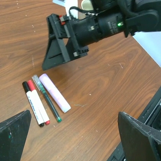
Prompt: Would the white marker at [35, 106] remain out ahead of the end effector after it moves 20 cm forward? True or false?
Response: false

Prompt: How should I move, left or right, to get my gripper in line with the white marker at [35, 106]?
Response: left

